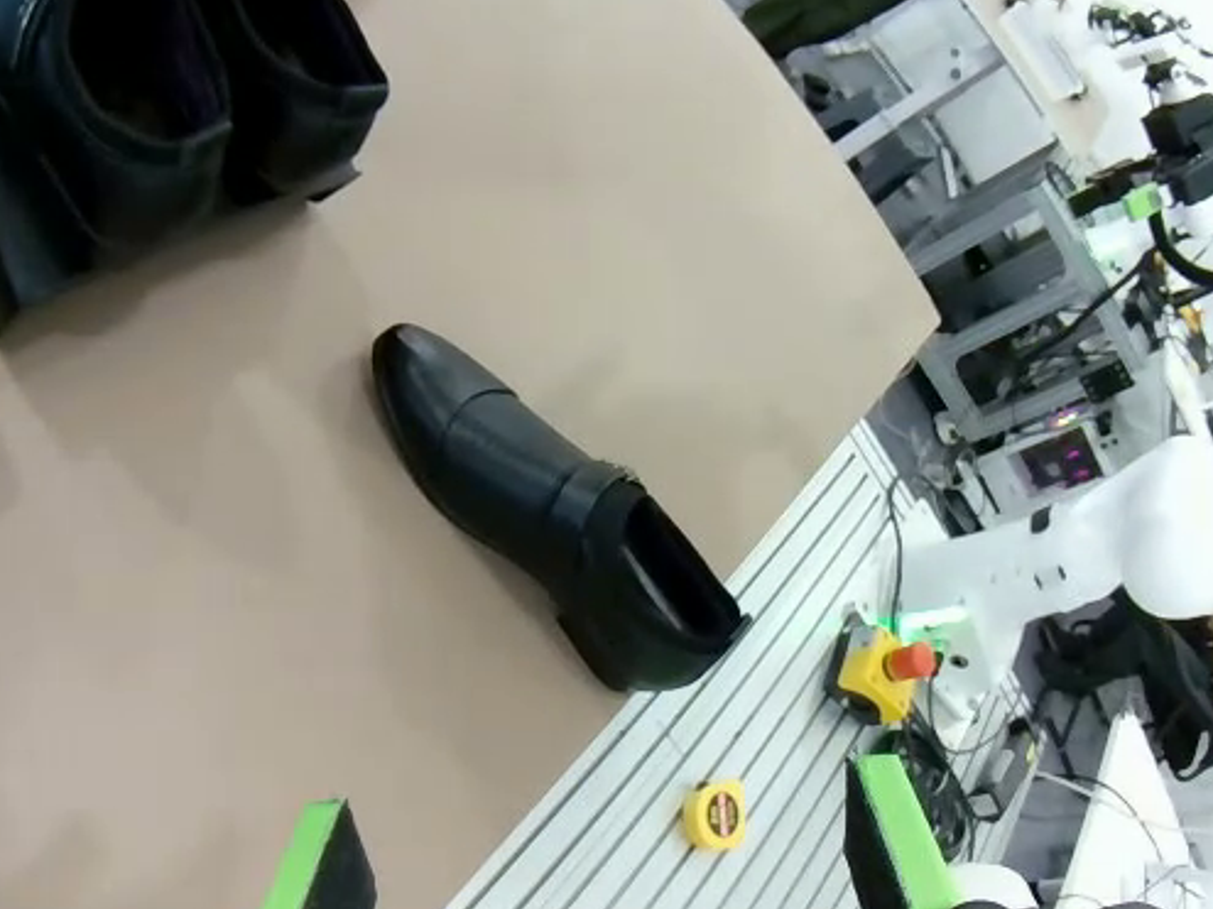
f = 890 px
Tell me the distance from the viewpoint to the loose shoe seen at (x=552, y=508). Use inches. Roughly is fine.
19
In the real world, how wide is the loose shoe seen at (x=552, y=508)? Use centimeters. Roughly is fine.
8
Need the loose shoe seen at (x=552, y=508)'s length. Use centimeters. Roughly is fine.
27
